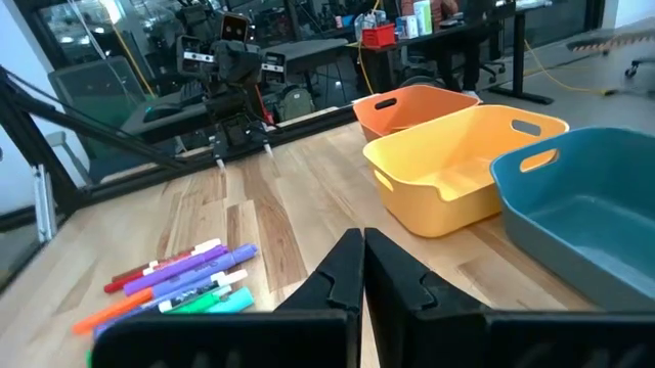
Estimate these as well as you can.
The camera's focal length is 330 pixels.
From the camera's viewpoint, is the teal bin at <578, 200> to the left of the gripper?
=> nope
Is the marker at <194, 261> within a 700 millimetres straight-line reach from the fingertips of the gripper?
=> yep
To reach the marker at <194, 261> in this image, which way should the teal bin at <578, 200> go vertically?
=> down
